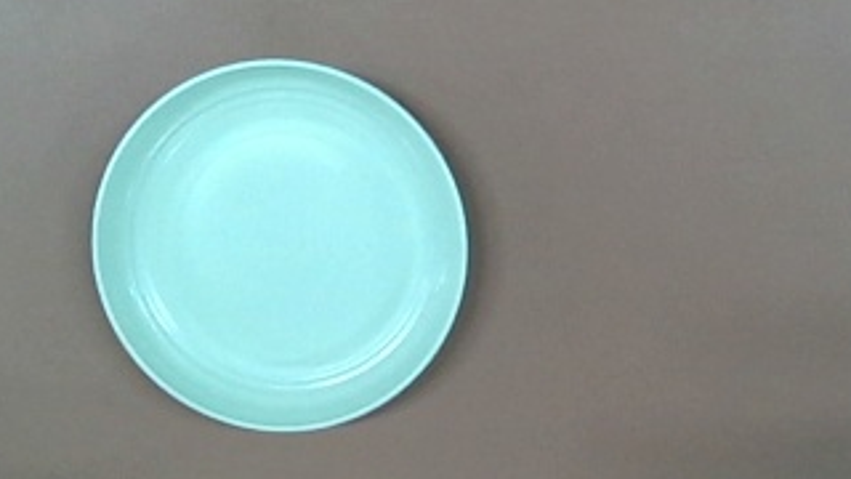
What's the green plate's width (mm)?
201
